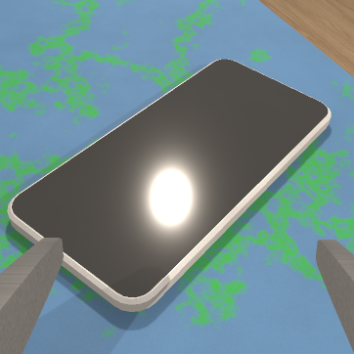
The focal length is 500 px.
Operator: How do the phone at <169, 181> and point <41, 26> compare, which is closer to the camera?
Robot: The phone at <169, 181>.
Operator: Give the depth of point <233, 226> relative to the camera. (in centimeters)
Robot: 21.0 cm.
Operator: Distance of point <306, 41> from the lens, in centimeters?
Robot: 31.9 cm.
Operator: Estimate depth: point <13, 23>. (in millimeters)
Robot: 317 mm.
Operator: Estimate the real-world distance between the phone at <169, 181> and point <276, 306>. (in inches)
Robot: 2.7 in.
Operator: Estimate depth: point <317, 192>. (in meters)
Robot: 0.226 m.
